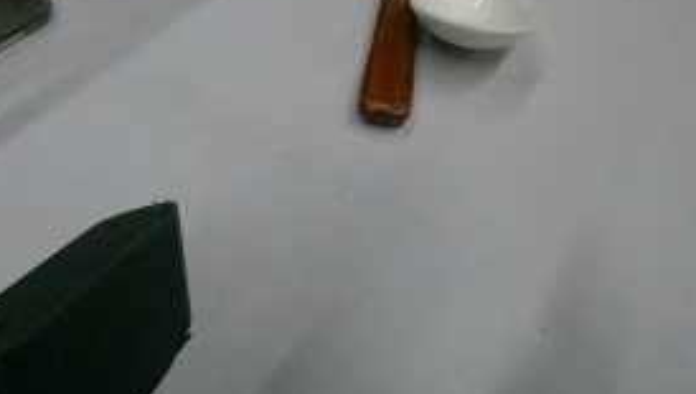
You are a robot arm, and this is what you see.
[request] Which one is less deep in the scene, point (270, 197) or point (224, 364)?
[reply] Point (224, 364).
[request] Which one is less deep in the scene, point (143, 380) or point (92, 74)?
[reply] Point (143, 380).
[request] Which one is less deep in the scene, point (189, 390) or point (280, 217)?
[reply] Point (189, 390).
[request] I want to know how far point (476, 133) is from the camera. I need it in millimeters. No need to be exact.
[reply] 166mm.
[request] How far are point (224, 364) and point (143, 380) from each other in millimeters? No need to be exact.
[reply] 46mm.
[request] What's the distance between point (280, 217) and point (476, 133) in millimeters? No need to be exact.
[reply] 65mm.
